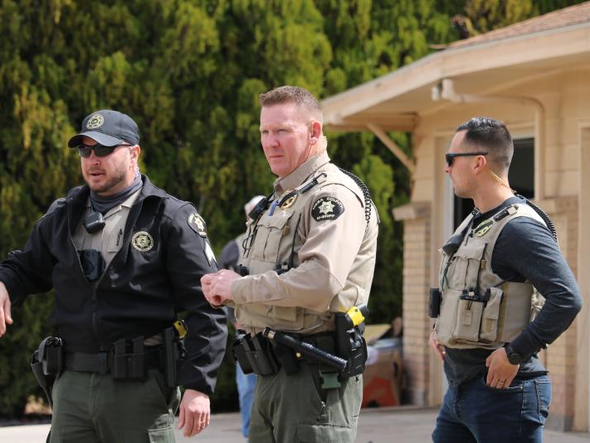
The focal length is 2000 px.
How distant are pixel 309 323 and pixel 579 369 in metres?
9.10

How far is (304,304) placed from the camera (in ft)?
23.9

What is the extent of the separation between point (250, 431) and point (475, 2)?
742 inches

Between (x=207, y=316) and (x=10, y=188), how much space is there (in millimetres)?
11988

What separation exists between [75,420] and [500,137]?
2.14 metres

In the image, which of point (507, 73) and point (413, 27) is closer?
point (507, 73)

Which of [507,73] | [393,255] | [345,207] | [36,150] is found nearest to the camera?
[345,207]

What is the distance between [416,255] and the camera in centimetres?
2080

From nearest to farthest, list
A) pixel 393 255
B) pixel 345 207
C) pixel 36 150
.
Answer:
pixel 345 207 < pixel 36 150 < pixel 393 255

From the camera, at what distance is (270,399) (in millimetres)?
7675

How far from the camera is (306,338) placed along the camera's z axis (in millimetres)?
7557

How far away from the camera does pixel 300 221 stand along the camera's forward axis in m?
7.65

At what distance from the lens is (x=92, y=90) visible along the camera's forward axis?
20.7m

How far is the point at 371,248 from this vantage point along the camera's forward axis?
7.93m

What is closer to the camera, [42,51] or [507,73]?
[507,73]

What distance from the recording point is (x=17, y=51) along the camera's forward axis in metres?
20.4

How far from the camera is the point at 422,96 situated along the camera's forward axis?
1893cm

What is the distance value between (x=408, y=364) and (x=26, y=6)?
17.7 ft

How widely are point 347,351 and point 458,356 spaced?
1044 mm

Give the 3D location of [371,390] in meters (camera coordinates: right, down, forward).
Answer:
(0.77, 1.70, 20.23)

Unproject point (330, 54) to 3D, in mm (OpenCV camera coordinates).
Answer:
(419, -1957, 23454)

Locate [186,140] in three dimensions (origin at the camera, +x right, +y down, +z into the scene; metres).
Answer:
(-1.22, -0.91, 22.44)
